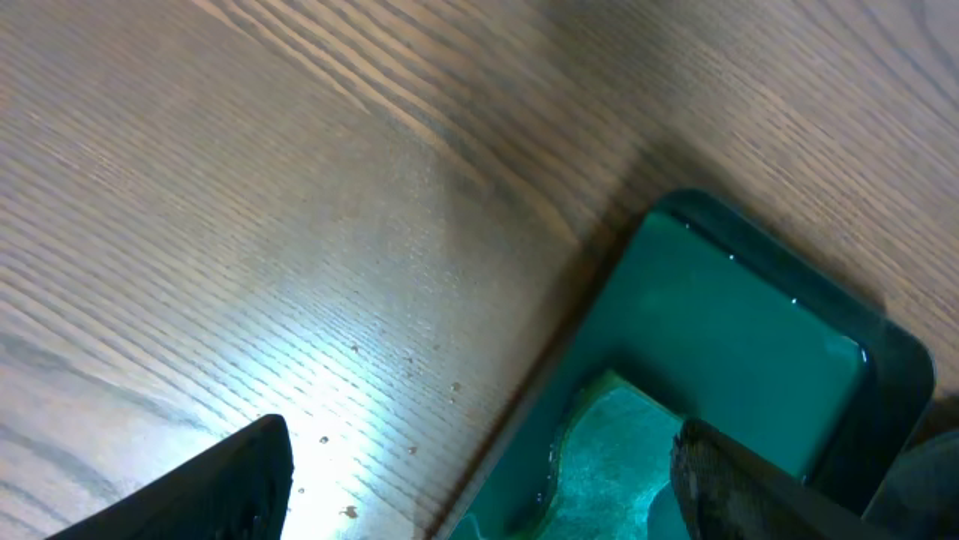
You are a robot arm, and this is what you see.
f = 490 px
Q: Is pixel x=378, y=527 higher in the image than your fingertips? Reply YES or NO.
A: NO
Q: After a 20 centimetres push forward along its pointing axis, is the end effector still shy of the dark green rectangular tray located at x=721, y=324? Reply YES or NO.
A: NO
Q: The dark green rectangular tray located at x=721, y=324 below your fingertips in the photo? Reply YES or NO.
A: NO
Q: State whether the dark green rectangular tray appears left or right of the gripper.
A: right
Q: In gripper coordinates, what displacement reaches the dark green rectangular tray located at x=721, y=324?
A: right: 14.0 centimetres; down: 8.1 centimetres; forward: 17.1 centimetres
